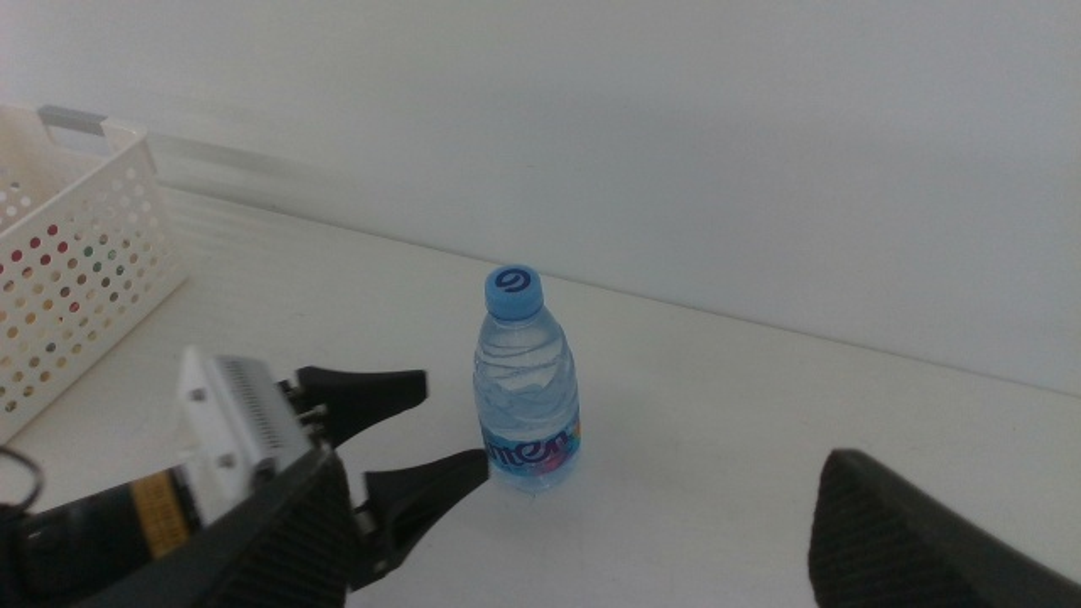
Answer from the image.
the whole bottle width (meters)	0.062
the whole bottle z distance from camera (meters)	0.442
